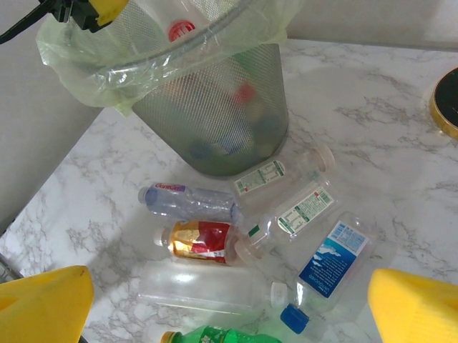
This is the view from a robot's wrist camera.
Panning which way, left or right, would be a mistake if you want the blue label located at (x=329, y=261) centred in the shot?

left

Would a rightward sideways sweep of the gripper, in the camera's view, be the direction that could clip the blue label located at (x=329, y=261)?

yes

